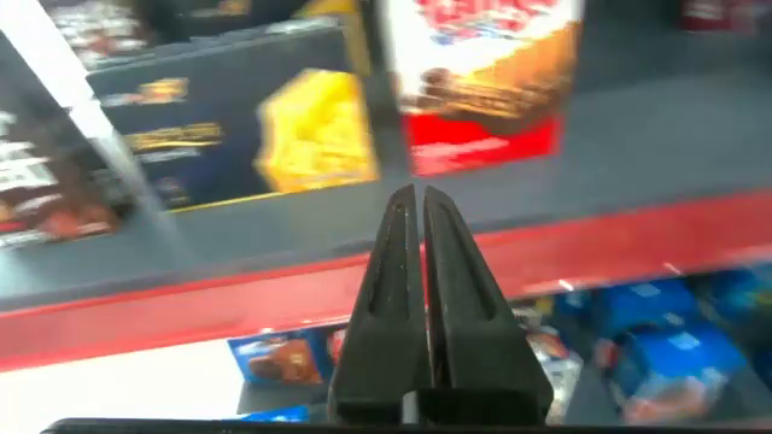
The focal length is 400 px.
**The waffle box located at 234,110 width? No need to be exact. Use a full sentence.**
From the image, the width of the waffle box located at 234,110 is estimated at 4 inches.

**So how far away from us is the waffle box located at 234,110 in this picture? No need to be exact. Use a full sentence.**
The camera is separated from the waffle box located at 234,110 by 10 inches.

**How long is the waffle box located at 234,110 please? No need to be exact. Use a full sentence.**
A ruler laid along the waffle box located at 234,110 would read about 6 inches.

